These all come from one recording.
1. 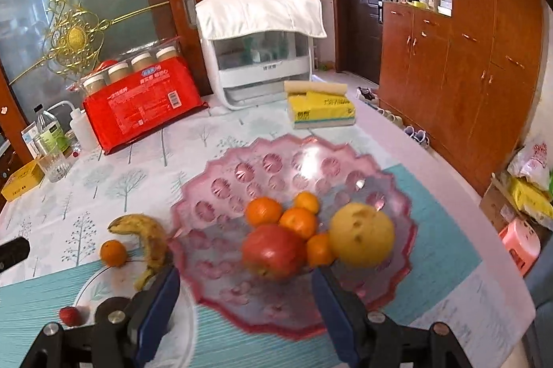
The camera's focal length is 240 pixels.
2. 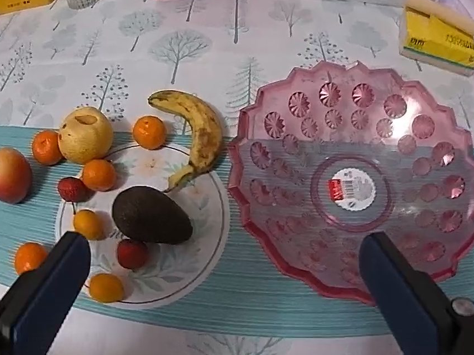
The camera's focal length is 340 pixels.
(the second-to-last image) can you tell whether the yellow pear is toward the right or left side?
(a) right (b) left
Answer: a
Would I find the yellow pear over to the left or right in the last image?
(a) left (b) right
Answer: a
